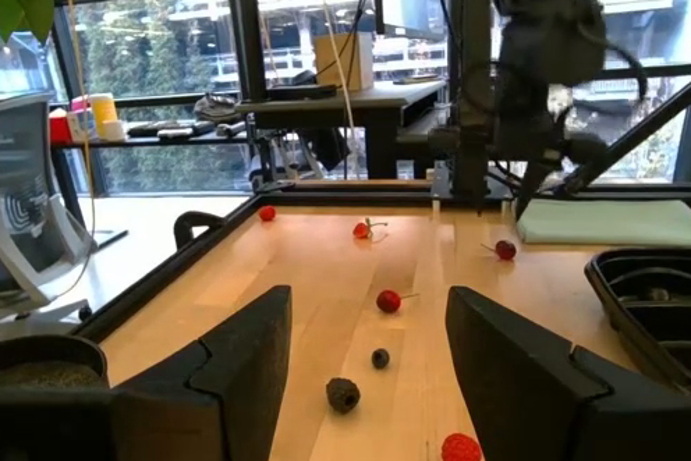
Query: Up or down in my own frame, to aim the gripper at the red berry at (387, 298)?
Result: down
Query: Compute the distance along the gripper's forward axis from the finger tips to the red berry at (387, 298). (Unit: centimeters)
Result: 33.1 centimeters
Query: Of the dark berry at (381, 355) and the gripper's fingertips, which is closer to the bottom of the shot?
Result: the dark berry at (381, 355)
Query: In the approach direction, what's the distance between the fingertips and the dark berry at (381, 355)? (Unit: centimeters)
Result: 23.6 centimeters
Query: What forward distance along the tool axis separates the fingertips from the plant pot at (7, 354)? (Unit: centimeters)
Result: 13.5 centimeters
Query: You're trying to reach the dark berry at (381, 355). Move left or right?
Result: right
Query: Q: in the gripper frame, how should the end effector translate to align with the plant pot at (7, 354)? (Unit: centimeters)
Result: left 21.0 centimeters, down 11.2 centimeters
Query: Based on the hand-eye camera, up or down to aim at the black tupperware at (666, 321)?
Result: down
